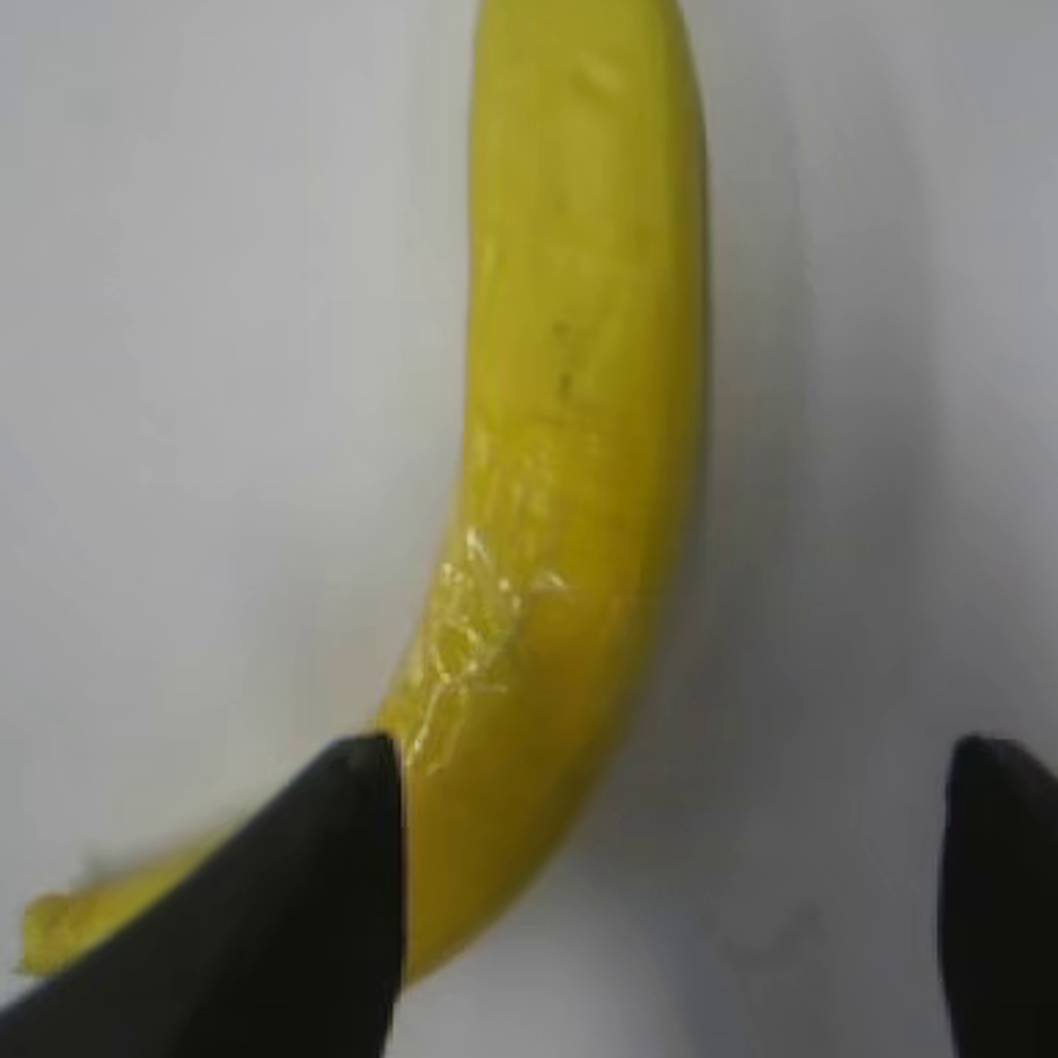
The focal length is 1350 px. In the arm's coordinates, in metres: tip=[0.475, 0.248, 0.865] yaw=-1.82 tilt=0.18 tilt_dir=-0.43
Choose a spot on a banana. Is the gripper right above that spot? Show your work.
Banana: at (526, 658)
Where the gripper would land: (644, 614)
Gap right in the picture ~ -0.017 m
Gap up in the picture ~ -0.006 m
Picture right, in the arm's axes = (cos(yaw), sin(yaw)) = (cos(-1.82), sin(-1.82)) = (-0.247, -0.969)
Picture up, in the arm's axes = (-sin(yaw), cos(yaw)) = (0.969, -0.247)
Move = gap right * picture right + gap up * picture up = -0.017 * (-0.247, -0.969) + (-0.006) * (0.969, -0.247) = (-0.002, 0.018) m
Target = tip + move = (0.475, 0.248) + (-0.002, 0.018) = (0.473, 0.266) m
Distance to move = sqrt((-0.002)**2 + 0.018**2) = 0.018 m
Lined up (within 0.02 m)? 0.018 < 0.02, so yes
